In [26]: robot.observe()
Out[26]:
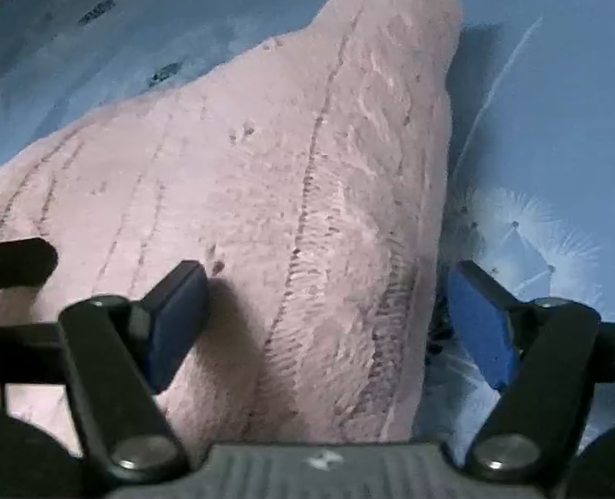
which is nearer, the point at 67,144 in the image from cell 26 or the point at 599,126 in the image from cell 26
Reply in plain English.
the point at 599,126 in the image from cell 26
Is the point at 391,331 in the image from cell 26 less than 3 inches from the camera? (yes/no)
no
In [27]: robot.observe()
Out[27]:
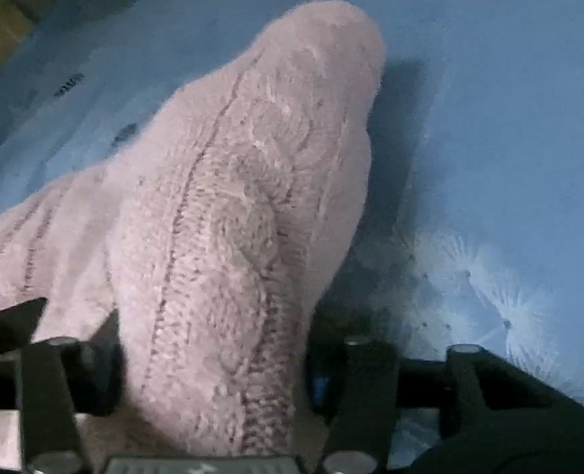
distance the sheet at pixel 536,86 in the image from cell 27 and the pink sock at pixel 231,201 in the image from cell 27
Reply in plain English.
About 6.1 inches, straight-line.
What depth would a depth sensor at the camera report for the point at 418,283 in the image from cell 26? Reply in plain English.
About 6.1 inches from the camera.
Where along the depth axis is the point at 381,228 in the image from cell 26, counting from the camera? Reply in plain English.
It's 6.1 inches away.
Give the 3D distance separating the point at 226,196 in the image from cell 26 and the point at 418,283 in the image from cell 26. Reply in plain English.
Best guess: 2.4 inches.
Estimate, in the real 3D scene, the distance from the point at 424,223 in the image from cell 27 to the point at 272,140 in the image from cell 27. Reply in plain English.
Roughly 3.1 inches.
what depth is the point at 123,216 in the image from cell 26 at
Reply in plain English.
The camera is 7.9 inches from the point at 123,216 in the image from cell 26.
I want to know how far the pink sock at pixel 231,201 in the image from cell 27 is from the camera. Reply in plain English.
Close to 4.6 inches.
